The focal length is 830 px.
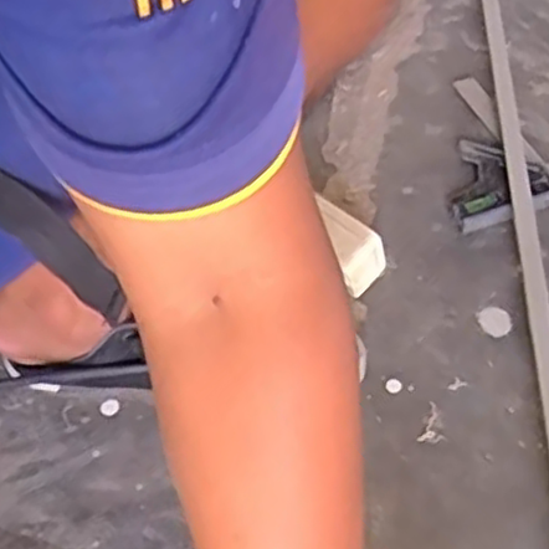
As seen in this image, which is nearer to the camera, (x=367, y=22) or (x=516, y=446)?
(x=367, y=22)

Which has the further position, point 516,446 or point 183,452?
point 516,446

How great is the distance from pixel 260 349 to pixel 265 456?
40mm

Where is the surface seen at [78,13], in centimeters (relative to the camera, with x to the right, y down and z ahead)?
(-5.1, -6.9, 23.2)

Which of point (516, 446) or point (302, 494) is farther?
point (516, 446)

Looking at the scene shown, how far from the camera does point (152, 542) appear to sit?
56.6 centimetres

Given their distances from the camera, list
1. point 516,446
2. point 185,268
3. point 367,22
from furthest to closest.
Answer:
point 516,446 > point 367,22 > point 185,268

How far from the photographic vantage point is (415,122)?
0.834 m

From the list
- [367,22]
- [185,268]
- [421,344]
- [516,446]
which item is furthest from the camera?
[421,344]

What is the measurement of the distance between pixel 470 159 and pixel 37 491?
1.584ft

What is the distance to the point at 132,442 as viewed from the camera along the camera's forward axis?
2.035 ft

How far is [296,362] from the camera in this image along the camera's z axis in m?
0.299

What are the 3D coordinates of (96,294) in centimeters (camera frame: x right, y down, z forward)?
(-8.4, 1.0, 40.9)

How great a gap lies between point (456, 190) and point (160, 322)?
501 mm

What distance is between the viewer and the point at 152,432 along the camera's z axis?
624 mm

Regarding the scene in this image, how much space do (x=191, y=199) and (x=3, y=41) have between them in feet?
0.228

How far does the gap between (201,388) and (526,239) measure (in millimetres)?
473

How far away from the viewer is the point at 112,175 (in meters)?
0.263

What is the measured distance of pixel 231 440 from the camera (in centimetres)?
30.8

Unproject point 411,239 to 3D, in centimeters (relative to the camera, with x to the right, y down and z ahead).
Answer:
(12.2, -3.1, 73.0)

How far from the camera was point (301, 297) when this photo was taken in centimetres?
29.8

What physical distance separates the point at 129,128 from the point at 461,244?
0.514 metres

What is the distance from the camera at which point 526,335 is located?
658mm
